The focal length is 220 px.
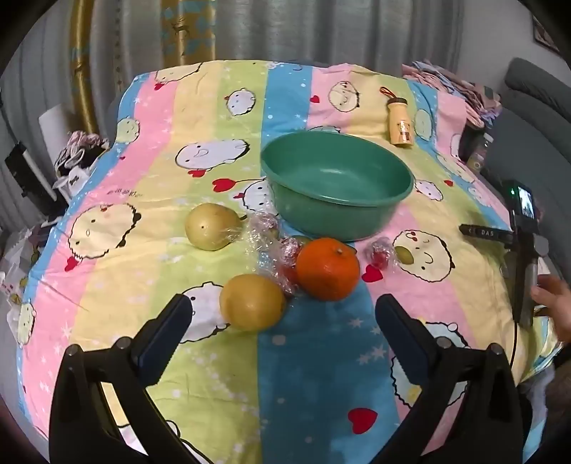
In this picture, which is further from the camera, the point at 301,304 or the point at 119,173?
the point at 119,173

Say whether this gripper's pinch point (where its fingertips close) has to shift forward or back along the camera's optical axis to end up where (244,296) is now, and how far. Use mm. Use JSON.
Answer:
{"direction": "forward", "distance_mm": 38}

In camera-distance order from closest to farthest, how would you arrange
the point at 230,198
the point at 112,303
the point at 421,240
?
the point at 112,303, the point at 421,240, the point at 230,198

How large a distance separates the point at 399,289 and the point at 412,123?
0.577 m

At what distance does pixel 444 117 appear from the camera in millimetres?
520

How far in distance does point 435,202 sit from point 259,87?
0.485 meters

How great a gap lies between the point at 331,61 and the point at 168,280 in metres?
1.077

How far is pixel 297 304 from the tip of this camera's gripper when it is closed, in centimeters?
8.5

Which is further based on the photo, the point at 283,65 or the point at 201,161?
the point at 283,65

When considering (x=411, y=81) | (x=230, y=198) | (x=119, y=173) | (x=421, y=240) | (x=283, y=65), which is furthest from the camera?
(x=411, y=81)

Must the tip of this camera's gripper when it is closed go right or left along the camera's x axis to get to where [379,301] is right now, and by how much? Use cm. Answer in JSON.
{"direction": "right", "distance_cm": 4.8}

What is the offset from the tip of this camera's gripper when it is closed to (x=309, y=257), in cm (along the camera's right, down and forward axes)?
(2.1, -1.3, 6.7)

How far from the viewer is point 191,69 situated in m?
0.442

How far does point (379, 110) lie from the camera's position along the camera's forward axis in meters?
0.512

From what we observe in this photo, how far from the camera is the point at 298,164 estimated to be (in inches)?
13.76

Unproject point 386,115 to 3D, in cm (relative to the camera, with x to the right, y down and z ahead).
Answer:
(29.0, -34.1, 52.0)

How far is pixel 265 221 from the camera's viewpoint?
256 mm

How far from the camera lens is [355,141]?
1.090ft

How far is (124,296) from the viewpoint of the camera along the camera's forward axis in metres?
0.197

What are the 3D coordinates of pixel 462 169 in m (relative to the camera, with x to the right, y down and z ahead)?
(0.580, -0.213, 0.526)

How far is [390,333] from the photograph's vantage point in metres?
0.087

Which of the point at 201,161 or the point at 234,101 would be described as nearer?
the point at 201,161

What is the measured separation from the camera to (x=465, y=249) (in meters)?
0.259

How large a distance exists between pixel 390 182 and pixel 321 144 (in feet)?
0.429

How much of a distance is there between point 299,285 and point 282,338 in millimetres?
52

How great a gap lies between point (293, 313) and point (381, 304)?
0.381 ft

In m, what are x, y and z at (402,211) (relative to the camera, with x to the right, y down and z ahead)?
(0.186, -0.036, 0.315)
